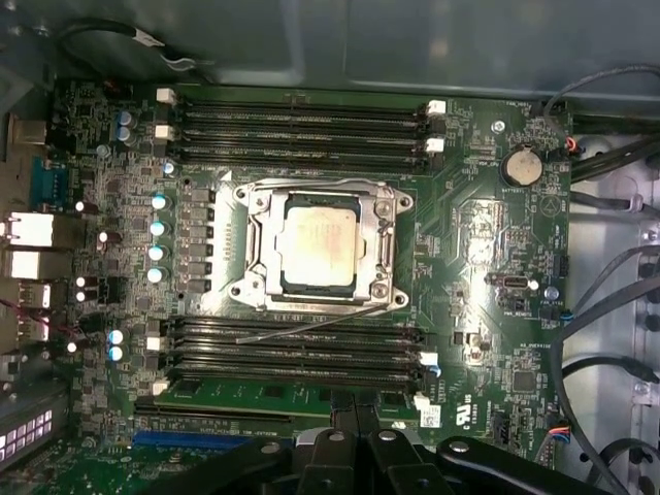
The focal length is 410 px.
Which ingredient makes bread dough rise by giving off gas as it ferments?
Yeast
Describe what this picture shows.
A green computer motherboard lies inside a metal case, with a processor in the middle, memory slots on either side of it, and a dark gripper reaching in from the bottom edge.
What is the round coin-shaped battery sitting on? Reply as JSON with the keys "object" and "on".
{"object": "coin battery", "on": "green circuit board"}
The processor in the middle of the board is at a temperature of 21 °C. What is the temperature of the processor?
21 °C
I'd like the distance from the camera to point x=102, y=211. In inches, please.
approx. 9.3 inches
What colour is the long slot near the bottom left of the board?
Blue
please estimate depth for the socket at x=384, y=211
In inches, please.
approx. 9.0 inches
